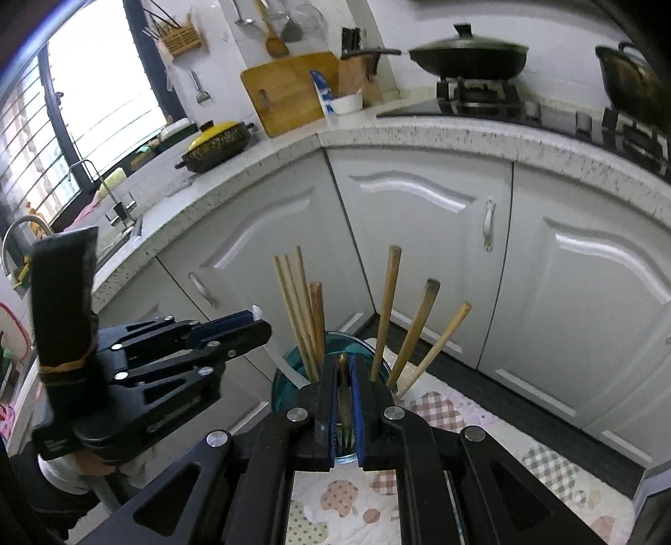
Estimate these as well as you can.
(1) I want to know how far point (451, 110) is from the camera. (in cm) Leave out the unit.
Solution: 36.6
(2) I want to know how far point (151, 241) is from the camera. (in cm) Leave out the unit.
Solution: 38.4
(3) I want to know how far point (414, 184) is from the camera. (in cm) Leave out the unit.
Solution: 46.6
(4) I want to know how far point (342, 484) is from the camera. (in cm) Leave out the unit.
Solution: 26.1
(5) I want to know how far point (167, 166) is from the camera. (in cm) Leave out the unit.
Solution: 72.8
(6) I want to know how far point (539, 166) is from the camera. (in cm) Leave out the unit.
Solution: 23.6
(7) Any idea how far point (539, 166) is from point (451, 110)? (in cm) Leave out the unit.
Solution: 23.1
